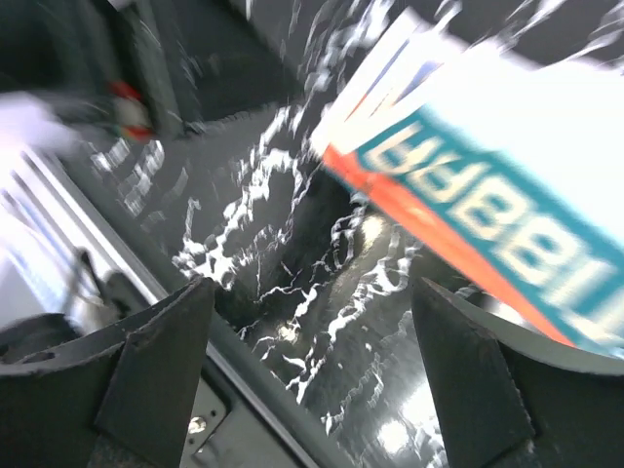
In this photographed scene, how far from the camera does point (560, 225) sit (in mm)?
245

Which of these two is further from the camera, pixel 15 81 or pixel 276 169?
pixel 276 169

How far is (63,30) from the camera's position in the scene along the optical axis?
13.2 cm

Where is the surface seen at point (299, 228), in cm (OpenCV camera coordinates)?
(-1.4, -0.8, 33.9)

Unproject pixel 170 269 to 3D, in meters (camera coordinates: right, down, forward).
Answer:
(-0.150, 0.032, 0.393)

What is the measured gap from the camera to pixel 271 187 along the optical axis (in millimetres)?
351

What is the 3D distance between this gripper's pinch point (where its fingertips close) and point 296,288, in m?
0.191

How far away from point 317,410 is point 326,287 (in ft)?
0.351

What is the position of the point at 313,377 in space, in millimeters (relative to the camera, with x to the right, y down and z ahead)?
(-2, 121, 330)

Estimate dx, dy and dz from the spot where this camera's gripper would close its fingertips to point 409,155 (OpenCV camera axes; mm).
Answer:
(70, -80, 130)

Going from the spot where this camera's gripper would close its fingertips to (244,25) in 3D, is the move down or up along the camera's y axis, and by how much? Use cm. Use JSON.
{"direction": "up", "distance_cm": 11.1}

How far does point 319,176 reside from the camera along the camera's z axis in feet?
1.095

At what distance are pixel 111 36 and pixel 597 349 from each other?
11.85 inches

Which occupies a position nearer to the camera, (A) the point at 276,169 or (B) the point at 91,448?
(B) the point at 91,448

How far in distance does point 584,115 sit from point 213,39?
9.49 inches

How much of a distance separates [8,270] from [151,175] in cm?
26.4

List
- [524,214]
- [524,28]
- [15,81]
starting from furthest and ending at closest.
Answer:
[524,28] → [524,214] → [15,81]

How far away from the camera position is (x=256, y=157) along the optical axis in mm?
358

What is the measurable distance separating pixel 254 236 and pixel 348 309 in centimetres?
11.0

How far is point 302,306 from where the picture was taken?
335 mm

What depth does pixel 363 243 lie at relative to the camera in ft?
1.040

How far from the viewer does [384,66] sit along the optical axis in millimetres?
312

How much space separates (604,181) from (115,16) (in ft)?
0.914

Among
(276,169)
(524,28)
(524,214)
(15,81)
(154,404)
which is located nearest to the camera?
(154,404)

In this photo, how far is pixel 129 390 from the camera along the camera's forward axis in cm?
8.2

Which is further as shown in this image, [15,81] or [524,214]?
[524,214]

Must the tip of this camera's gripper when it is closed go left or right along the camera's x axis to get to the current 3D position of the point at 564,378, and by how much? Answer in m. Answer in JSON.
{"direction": "right", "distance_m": 0.040}
